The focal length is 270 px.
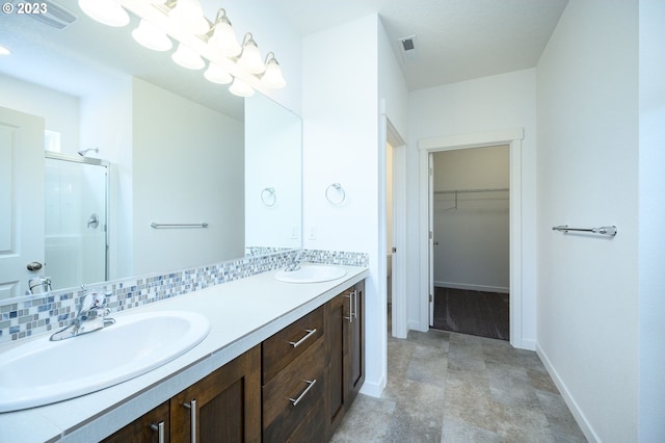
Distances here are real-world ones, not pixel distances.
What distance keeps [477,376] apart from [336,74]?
2549 millimetres

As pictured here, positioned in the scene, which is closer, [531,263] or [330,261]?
[330,261]

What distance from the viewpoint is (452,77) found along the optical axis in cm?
277

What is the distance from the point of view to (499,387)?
199 cm

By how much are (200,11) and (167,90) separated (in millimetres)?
387

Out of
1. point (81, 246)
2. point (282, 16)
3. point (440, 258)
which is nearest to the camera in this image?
point (81, 246)

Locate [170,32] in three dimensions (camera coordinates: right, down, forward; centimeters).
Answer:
(-74, -87, 126)

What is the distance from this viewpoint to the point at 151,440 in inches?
24.0

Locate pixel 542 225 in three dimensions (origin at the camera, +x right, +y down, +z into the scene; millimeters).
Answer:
(1829, 32, 2377)

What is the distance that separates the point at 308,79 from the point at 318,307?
1.76 m

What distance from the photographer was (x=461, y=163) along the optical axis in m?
4.57

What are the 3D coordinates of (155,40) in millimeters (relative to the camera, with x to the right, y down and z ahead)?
(-779, -797, 1202)

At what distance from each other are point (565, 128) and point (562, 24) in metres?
0.75

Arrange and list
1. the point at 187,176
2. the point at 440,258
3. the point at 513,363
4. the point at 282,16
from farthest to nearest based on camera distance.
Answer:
the point at 440,258 > the point at 513,363 > the point at 282,16 > the point at 187,176

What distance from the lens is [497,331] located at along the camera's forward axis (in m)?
2.94

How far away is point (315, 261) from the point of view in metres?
2.09

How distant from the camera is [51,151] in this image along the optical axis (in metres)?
0.91

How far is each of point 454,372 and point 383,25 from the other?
2728mm

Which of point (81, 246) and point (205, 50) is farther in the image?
point (205, 50)

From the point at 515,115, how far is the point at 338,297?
8.30ft

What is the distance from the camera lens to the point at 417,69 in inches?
104

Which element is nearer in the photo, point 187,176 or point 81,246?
point 81,246

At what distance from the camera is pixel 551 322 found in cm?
216
